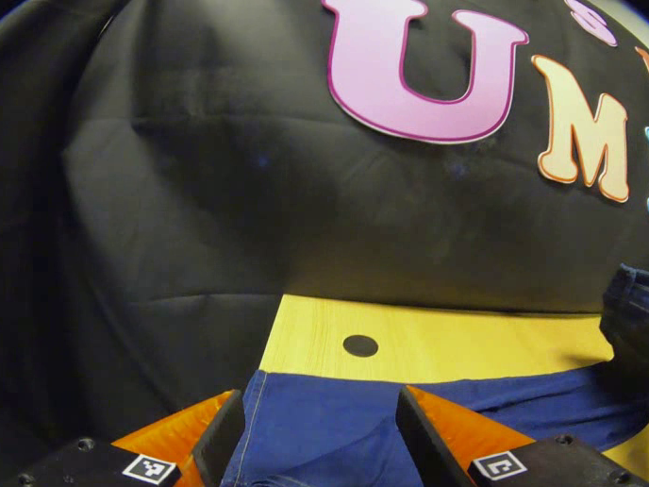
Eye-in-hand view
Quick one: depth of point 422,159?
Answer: about 16.5in
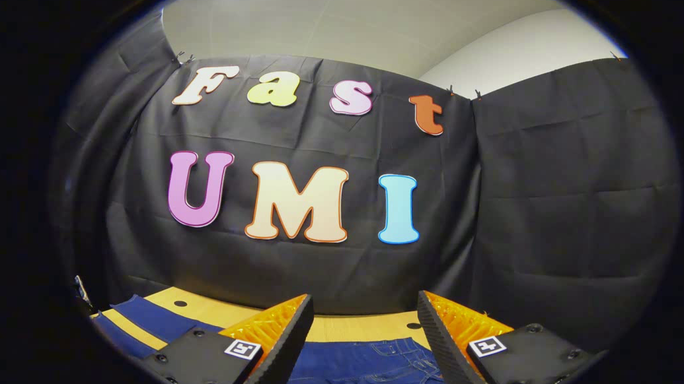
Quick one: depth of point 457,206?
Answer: about 16.3in
